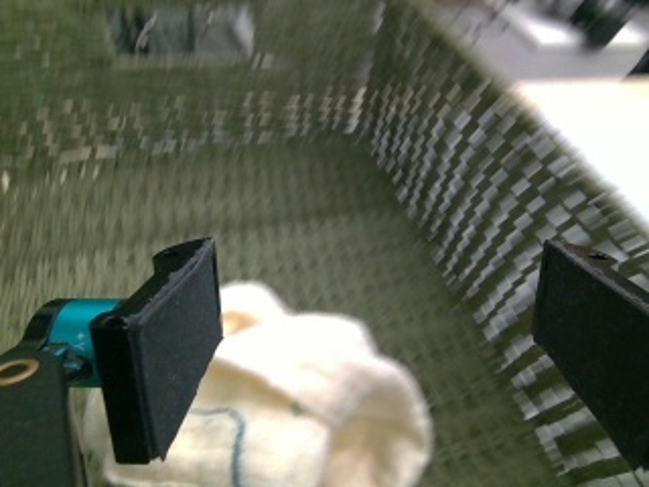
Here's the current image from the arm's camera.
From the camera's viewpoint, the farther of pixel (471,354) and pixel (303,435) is pixel (471,354).
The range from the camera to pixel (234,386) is 7 inches.
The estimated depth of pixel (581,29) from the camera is 84 inches.
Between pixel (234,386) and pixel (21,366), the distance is 5 inches.
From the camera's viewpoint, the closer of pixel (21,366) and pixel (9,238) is pixel (21,366).
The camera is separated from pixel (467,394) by 9 inches.
